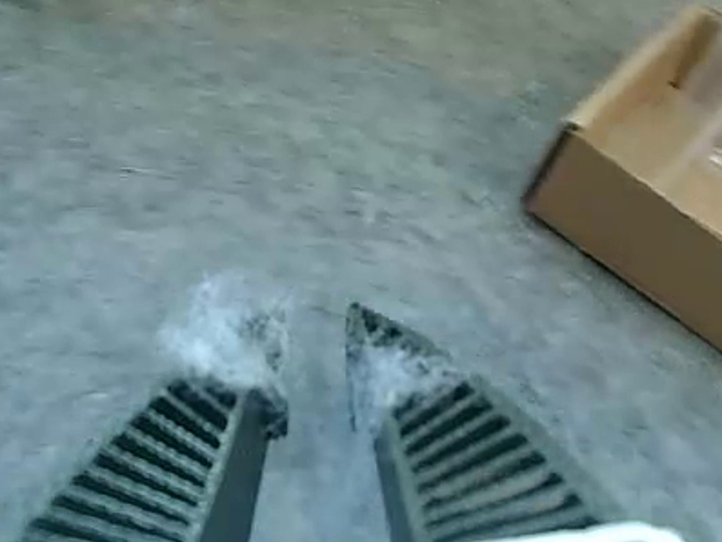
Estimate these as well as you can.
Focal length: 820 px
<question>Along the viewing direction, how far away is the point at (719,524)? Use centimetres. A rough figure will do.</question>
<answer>24 centimetres.</answer>
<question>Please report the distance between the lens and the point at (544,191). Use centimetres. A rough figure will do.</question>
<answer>30 centimetres.</answer>
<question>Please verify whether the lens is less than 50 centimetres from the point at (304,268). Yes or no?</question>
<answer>Yes.</answer>
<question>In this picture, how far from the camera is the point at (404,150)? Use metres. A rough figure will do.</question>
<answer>0.31 metres.</answer>
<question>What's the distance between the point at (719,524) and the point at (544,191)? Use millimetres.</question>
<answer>120 millimetres.</answer>
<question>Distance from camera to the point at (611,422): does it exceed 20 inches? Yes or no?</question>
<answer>No.</answer>
